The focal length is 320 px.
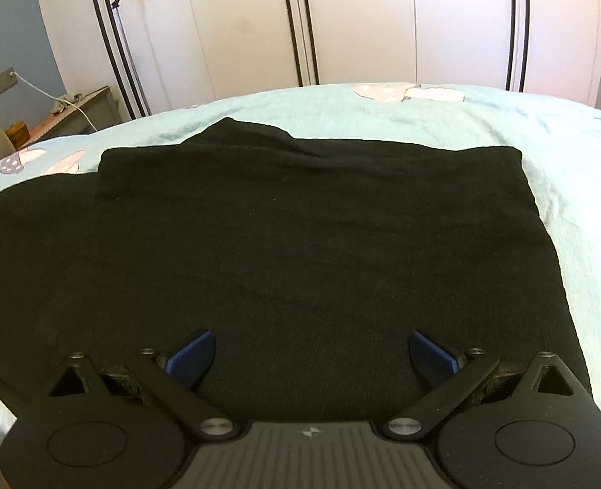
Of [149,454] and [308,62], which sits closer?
[149,454]

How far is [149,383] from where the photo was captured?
71 mm

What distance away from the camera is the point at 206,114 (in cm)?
42.6

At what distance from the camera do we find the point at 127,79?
113.6cm

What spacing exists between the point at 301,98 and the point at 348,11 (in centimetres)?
75.7

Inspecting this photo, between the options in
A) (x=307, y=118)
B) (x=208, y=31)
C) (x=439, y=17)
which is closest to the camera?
(x=307, y=118)

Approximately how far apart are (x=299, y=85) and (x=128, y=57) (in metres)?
0.781

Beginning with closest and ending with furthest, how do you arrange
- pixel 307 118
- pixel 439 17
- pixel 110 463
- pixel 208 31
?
pixel 110 463 → pixel 307 118 → pixel 439 17 → pixel 208 31

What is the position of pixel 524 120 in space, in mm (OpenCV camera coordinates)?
(255, -149, 279)

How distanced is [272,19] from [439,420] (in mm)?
1221

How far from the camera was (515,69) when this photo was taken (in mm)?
848

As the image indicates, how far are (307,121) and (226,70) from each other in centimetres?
97.2

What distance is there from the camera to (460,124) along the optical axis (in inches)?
11.57

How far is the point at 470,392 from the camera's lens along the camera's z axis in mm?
64

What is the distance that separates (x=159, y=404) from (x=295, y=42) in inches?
47.14

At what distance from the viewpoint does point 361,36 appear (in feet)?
3.032

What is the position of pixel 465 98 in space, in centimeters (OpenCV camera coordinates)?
(21.5, -19.7, 34.7)

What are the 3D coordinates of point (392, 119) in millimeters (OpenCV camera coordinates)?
(99, -138, 320)

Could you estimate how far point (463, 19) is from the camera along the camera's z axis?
77.9cm

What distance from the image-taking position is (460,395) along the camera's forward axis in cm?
6.4

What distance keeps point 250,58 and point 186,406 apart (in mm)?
1247

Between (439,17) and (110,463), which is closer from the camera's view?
(110,463)
